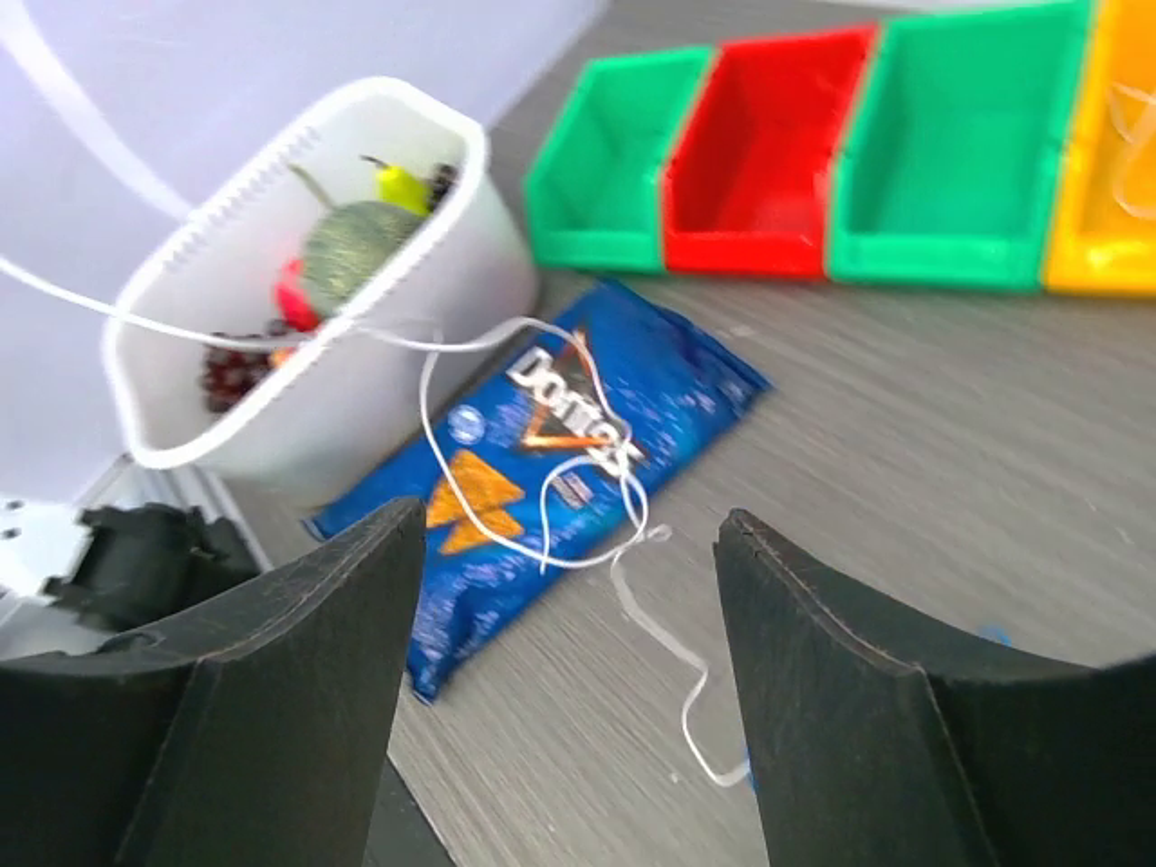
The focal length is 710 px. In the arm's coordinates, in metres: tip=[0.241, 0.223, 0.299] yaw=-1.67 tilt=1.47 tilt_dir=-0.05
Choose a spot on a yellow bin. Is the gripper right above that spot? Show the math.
Yellow bin: at (1102, 253)
Where the gripper would land: (800, 741)
Gap right in the picture ≈ 0.203 m
Gap up in the picture ≈ 0.217 m
Picture right, in the arm's axes = (cos(yaw), sin(yaw)) = (cos(-1.67), sin(-1.67)) = (-0.099, -0.995)
Picture up, in the arm's axes = (-sin(yaw), cos(yaw)) = (0.995, -0.099)
Move = gap right · picture right + gap up · picture up = 0.203 · (-0.099, -0.995) + 0.217 · (0.995, -0.099) = (0.196, -0.223) m
Goal = tip + move = (0.241, 0.223) + (0.196, -0.223) = (0.437, 0.000) m
Distance to move = √(0.196² + (-0.223)²) = 0.297 m
Lined up (within 0.02 m)? 0.297 ≥ 0.02, so no
